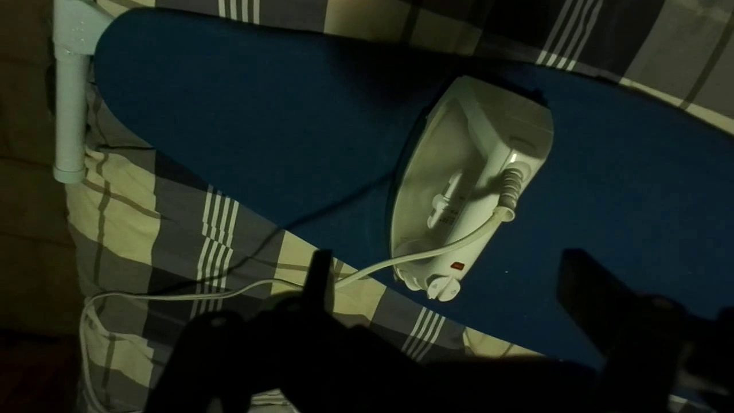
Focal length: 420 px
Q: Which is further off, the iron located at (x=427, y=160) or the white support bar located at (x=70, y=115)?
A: The white support bar
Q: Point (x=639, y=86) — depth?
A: 40.8 cm
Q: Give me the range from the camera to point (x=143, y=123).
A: 43.9 cm
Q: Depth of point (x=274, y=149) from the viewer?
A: 44.7 cm
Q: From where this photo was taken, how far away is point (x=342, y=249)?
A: 51.8 cm
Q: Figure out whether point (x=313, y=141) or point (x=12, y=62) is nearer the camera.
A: Point (x=313, y=141)
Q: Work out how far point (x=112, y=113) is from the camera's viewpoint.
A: 43.4 cm
